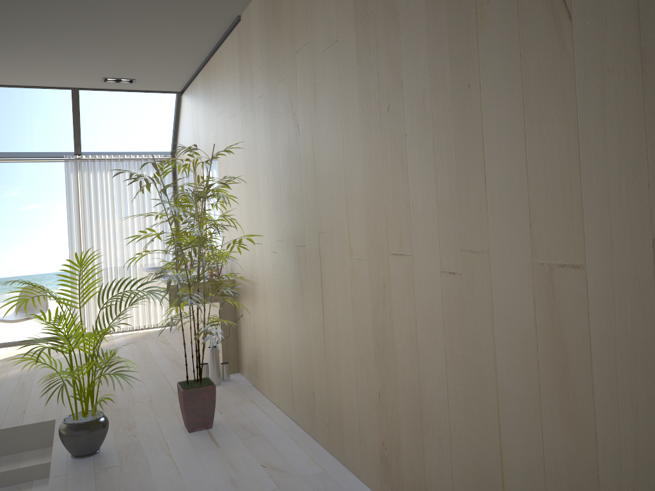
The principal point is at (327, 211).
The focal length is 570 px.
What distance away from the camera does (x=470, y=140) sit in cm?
182

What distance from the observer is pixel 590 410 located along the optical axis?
1.44 m

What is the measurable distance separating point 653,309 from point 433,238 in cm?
85

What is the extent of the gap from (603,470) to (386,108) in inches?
57.5

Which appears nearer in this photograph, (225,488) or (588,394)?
(588,394)

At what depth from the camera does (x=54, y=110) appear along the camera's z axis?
15829mm

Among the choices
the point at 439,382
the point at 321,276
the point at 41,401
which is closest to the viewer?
the point at 439,382

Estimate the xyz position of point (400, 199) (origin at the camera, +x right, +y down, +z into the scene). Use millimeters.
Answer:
(288, -46, 2229)

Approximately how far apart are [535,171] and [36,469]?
3459mm

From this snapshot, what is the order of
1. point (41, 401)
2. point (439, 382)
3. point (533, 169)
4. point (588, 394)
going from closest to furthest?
1. point (588, 394)
2. point (533, 169)
3. point (439, 382)
4. point (41, 401)

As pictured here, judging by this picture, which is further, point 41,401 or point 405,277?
point 41,401

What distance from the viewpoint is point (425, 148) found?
6.76 feet

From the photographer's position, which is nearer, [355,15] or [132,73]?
[355,15]

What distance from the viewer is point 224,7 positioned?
399 centimetres

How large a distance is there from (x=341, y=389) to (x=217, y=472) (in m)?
0.75

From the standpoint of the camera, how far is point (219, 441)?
323 cm

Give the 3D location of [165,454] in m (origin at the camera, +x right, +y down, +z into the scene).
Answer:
(-0.88, 1.33, 3.09)

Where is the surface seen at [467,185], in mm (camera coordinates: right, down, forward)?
(456, -86, 1848)

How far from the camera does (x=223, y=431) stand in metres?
3.39

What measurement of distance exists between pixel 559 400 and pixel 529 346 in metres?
0.16

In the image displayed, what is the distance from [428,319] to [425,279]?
0.15 metres

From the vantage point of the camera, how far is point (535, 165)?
5.16ft

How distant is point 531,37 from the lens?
1.56 metres
